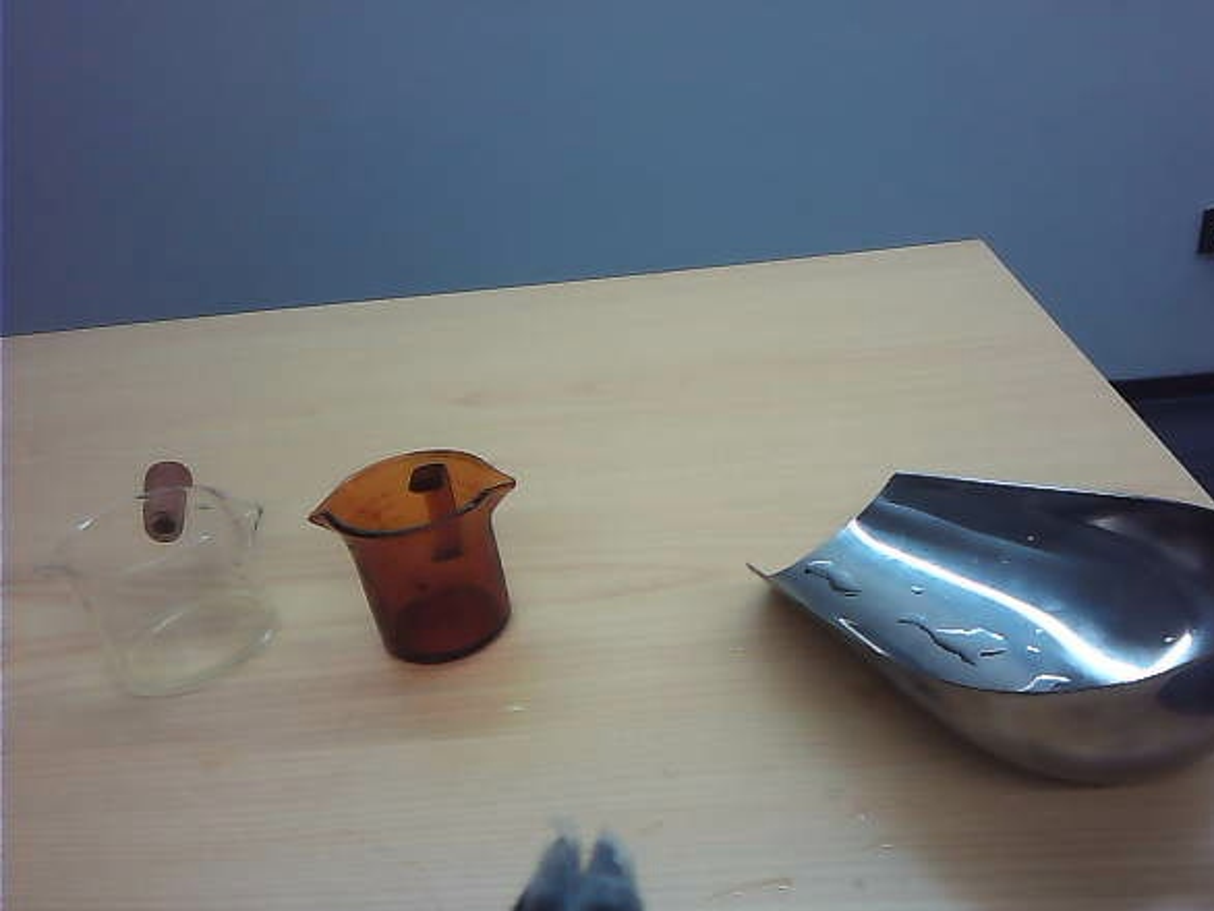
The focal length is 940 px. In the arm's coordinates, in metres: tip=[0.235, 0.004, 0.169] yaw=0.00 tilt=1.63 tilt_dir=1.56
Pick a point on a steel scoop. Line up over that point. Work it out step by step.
Steel scoop: pixel (1036, 624)
Where the gripper would land: below the picture
Error right in the picture ≈ 0.116 m
Error up in the picture ≈ 0.198 m
Picture right, in the arm's axes = (cos(yaw), sin(yaw)) = (cos(0.00), sin(0.00)) = (1.000, 0.000)
Picture up, in the arm's axes = (-sin(yaw), cos(yaw)) = (0.000, 1.000)
Move = error right * picture right + error up * picture up = 0.116 * (1.000, 0.000) + 0.198 * (0.000, 1.000) = (0.116, 0.198) m
New position = tip + move = (0.235, 0.004) + (0.116, 0.198) = (0.351, 0.202) m
Length of the move = sqrt(0.116^2 + 0.198^2) = 0.229 m
Lined up before moving (within 0.02 m)? 0.229 >= 0.02, so no
